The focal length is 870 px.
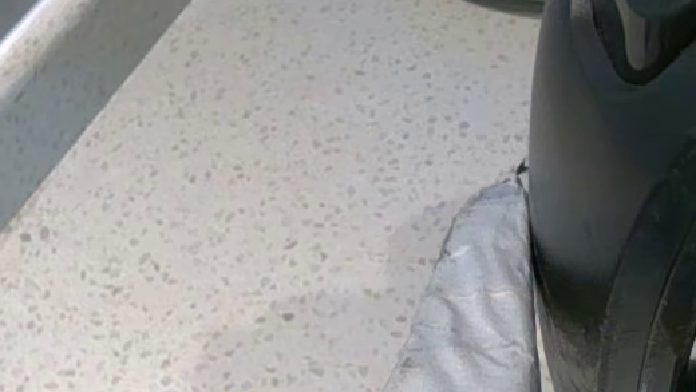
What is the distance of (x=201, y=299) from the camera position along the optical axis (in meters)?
0.34

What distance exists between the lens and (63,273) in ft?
1.17

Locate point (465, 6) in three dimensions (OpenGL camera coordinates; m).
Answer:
(0.054, 0.085, -0.393)

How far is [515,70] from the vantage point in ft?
1.20

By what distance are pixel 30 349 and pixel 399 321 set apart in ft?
0.44

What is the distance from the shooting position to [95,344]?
0.34 m

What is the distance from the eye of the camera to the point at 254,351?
321mm

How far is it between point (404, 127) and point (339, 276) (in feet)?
0.23

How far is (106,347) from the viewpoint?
33.5cm

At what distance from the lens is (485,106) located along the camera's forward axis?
0.36m

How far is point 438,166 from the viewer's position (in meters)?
0.35

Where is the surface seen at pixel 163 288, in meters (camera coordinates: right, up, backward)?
(-0.066, -0.035, -0.344)

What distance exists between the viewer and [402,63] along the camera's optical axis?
38.2 centimetres

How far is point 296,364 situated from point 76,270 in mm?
97

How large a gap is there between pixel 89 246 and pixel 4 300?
35mm

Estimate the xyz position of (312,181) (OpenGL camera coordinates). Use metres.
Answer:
(-0.012, 0.005, -0.357)
